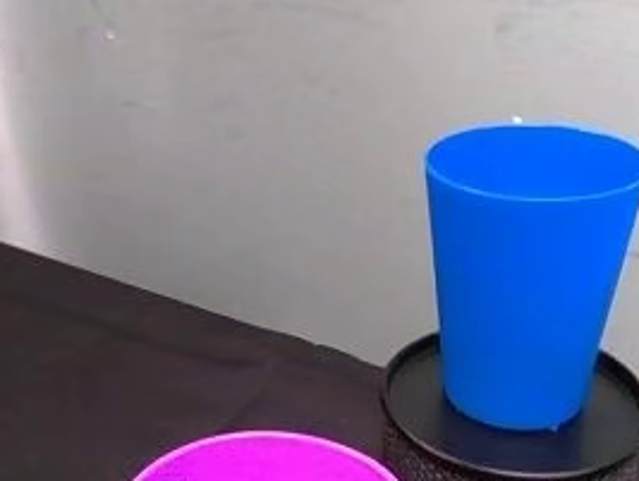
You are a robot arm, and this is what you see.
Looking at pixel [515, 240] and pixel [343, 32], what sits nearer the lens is pixel [515, 240].
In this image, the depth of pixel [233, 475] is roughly 15.8 centimeters.
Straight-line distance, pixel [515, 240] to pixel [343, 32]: 53.8 centimeters.
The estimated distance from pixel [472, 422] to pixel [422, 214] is 50.4 centimeters.
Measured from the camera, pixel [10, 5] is 96.0 centimeters away.
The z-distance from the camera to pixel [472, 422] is 30.6 centimeters.
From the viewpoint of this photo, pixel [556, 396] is 29.7 centimeters away.
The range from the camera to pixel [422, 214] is 80.3 centimeters.
